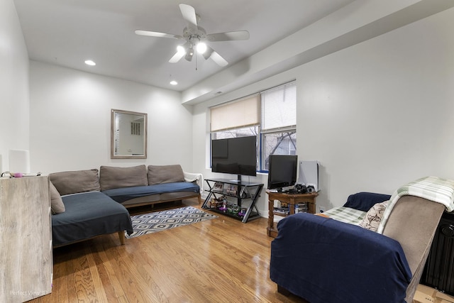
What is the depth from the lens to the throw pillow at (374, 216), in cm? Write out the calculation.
Edge pixels: (386, 200), (373, 231)
Actual size parallel to the image plane ≈ 25.8 cm
Size in pixels = √((386 − 373)² + (231 − 200)²) = 34 px
Focal length ≈ 200 px
Distance = focal length × actual size / size in pixels = 200 × 25.8 / 34 = 151.8 cm
